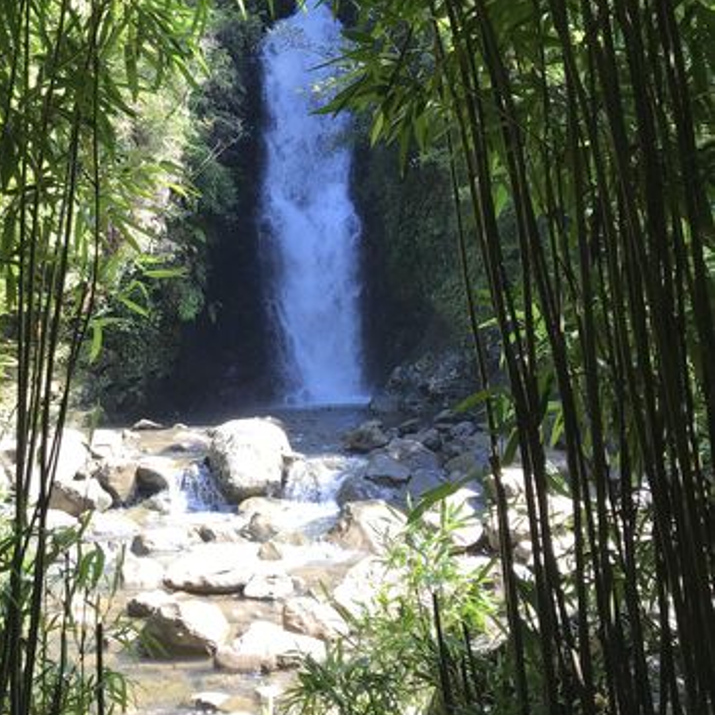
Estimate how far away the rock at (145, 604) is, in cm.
593.8
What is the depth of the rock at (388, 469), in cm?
910.9
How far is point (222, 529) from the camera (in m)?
7.93
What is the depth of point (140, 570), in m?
6.83
